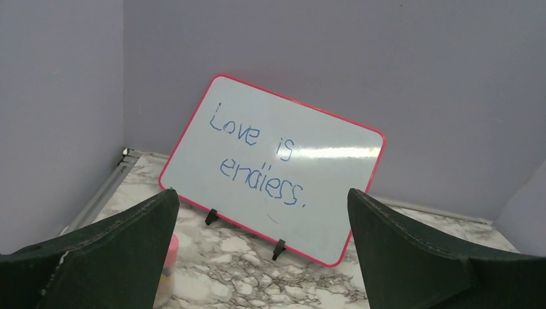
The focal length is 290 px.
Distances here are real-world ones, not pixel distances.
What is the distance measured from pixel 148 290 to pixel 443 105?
812mm

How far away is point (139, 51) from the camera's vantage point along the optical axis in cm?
64.8

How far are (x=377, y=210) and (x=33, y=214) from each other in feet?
1.70

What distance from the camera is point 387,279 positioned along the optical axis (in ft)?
0.32

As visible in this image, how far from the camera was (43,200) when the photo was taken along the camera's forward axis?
1.467 ft

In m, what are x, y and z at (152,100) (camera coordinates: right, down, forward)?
(-0.296, -0.134, 0.705)

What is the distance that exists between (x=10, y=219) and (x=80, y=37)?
0.29 m

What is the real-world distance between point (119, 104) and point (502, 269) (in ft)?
2.50

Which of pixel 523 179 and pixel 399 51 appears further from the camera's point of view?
pixel 523 179

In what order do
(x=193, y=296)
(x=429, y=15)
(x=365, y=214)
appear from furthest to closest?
1. (x=429, y=15)
2. (x=193, y=296)
3. (x=365, y=214)

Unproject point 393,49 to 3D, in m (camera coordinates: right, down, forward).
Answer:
(0.278, -0.243, 0.658)

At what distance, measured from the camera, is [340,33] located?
2.090 ft

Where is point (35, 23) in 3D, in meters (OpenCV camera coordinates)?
(-0.301, -0.166, 0.363)

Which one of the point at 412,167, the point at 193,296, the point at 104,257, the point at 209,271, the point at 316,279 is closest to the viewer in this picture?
the point at 104,257

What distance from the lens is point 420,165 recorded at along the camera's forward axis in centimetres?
82.9

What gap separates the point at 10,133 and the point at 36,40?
12.5 cm

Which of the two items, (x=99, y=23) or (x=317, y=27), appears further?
(x=317, y=27)

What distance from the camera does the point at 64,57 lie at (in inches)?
17.02

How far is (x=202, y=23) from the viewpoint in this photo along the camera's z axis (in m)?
0.62

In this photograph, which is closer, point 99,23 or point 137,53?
point 99,23

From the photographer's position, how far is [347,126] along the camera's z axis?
61.0cm

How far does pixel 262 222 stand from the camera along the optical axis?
572mm

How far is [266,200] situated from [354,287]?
0.793ft
